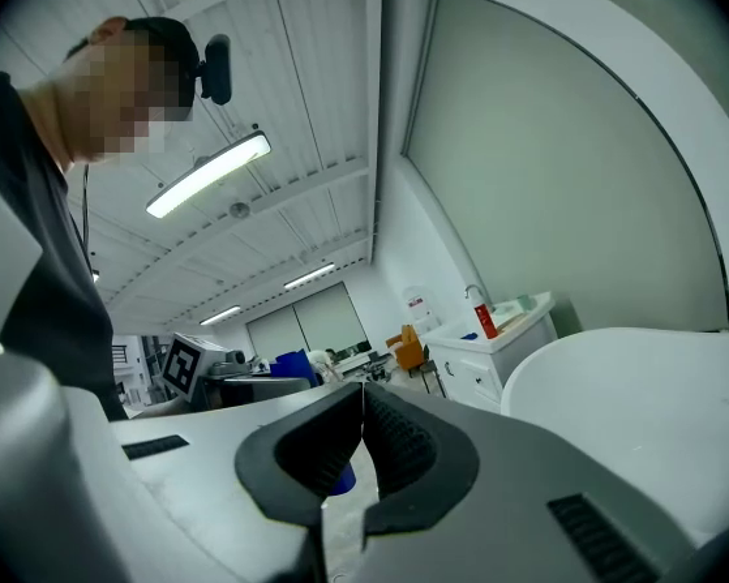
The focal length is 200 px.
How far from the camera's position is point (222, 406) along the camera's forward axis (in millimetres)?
170

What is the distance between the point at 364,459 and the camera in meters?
1.518

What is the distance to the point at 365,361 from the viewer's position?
4666mm

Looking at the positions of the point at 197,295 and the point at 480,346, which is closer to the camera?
the point at 480,346

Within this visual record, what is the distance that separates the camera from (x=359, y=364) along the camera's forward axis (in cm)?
464.3

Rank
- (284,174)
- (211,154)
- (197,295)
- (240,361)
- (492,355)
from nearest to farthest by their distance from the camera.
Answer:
1. (240,361)
2. (492,355)
3. (211,154)
4. (284,174)
5. (197,295)

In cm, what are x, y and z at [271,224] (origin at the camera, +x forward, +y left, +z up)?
(265.0, 136.6, 98.2)

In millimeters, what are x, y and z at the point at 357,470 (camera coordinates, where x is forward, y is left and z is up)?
(1397, 50, -1589)

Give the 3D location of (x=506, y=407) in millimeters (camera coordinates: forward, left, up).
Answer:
(509, -464, -379)

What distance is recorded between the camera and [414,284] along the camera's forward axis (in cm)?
305.0

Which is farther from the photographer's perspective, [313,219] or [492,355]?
[313,219]

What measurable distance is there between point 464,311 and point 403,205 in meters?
1.344

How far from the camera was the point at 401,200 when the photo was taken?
2.144 m

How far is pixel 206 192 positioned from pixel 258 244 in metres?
1.394

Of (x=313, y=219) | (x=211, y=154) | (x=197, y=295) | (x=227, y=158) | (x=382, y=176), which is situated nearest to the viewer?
(x=227, y=158)

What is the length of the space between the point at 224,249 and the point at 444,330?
3171 mm

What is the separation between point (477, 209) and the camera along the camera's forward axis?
1309mm

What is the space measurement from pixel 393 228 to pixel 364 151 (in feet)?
3.814

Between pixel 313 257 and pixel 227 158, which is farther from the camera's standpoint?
pixel 313 257

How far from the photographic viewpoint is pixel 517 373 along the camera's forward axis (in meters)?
0.623

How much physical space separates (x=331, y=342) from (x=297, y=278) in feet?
5.691

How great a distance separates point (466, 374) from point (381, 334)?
354.4 centimetres

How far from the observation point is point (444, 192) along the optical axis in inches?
62.98
